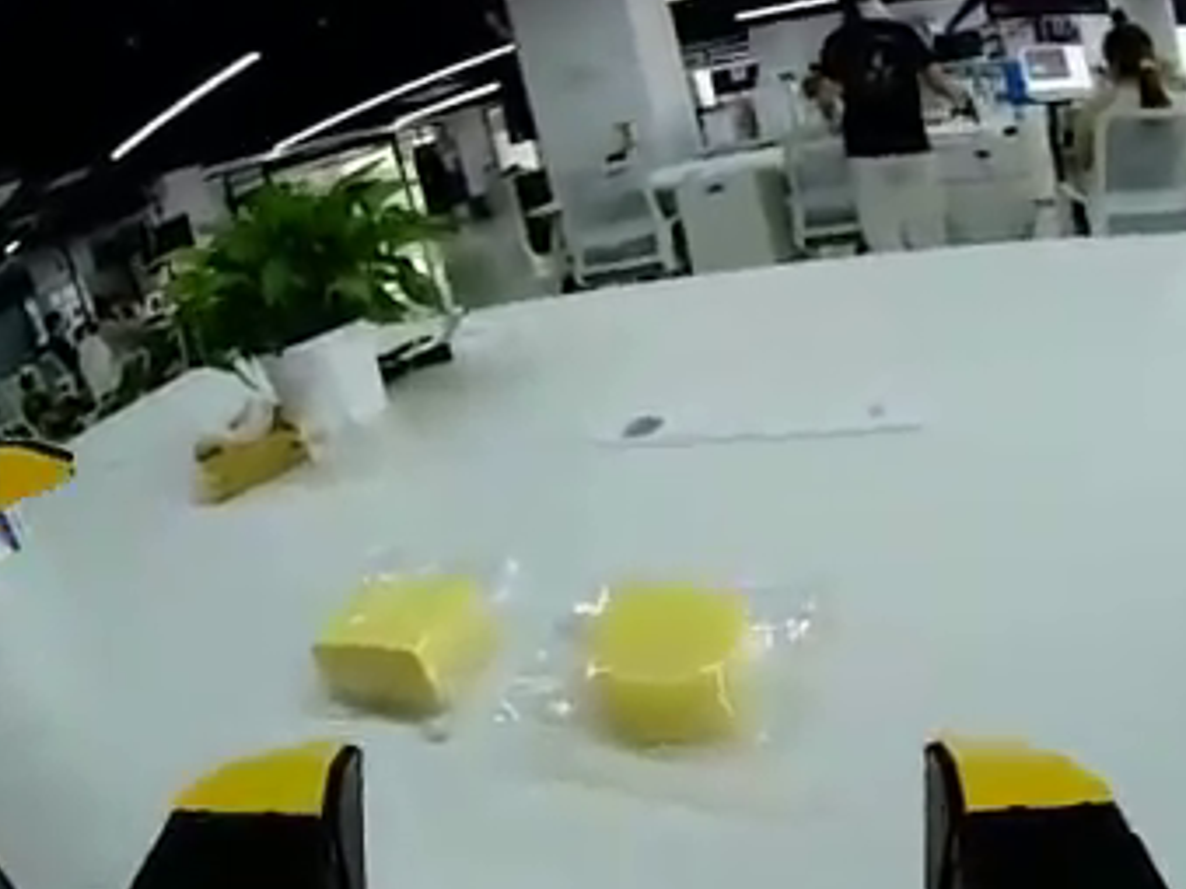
How wide is the rounded yellow silicone block near column 662, row 642, for grasping purposes? Round it. Tell me briefly. Answer: Probably around 7 cm.
